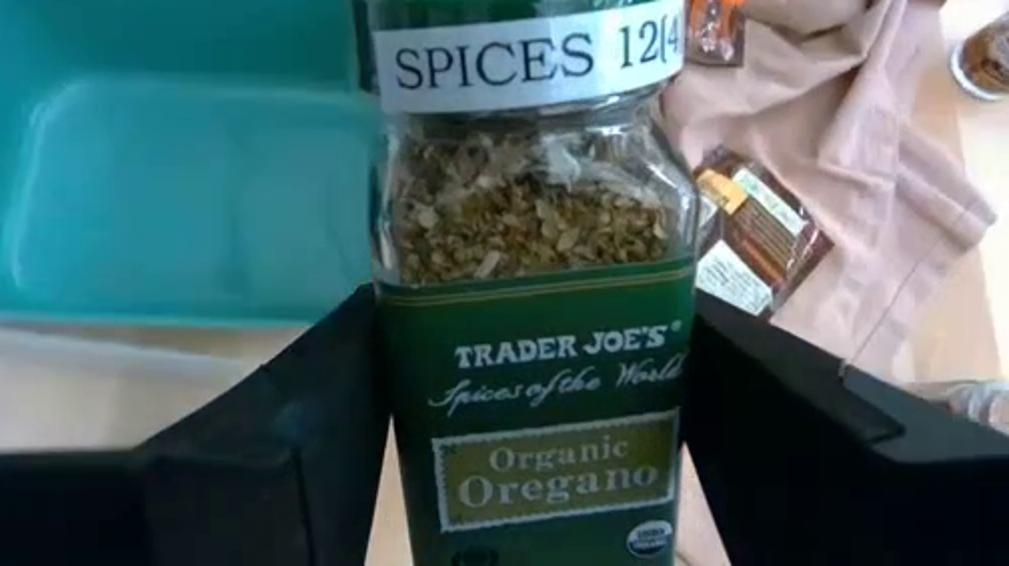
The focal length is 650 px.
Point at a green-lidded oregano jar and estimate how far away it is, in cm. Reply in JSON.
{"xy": [535, 195], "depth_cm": 8.0}
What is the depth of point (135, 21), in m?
0.29
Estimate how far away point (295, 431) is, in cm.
6.1
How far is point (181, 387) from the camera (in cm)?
28.8
